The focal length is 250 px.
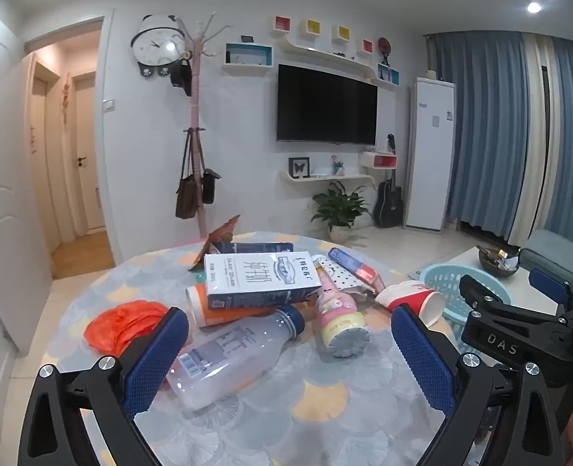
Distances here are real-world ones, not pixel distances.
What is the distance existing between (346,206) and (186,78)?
1.586 metres

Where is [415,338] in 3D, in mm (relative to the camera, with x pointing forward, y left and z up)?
(83, -50, -41)

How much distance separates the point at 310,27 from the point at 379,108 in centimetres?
110.8

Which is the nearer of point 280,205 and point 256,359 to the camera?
point 256,359

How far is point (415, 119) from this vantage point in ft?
7.396

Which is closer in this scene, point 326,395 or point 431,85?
point 326,395

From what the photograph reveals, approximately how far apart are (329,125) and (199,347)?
2.106 meters

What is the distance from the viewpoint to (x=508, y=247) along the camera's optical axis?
1.996 m

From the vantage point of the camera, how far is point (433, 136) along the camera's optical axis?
2.206 meters

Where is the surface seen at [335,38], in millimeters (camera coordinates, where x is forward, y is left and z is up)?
(1782, -439, 1783)

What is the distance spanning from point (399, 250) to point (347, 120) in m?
1.267

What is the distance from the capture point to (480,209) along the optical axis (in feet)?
7.336

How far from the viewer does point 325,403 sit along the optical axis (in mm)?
200

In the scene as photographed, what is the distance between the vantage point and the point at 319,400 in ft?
0.670

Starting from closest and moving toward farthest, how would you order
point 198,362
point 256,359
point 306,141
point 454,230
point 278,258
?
point 198,362 → point 256,359 → point 278,258 → point 306,141 → point 454,230

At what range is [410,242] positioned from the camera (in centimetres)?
230.1

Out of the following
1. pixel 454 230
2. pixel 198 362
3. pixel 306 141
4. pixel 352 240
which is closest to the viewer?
pixel 198 362

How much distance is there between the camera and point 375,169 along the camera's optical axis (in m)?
2.290

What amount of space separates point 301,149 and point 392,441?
2068 mm

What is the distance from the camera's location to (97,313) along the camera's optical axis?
11.14 inches

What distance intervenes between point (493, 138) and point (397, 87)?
1234 millimetres

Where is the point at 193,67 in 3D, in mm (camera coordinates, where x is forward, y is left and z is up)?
(1249, 584, 1025)

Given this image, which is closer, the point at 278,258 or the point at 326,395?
the point at 326,395
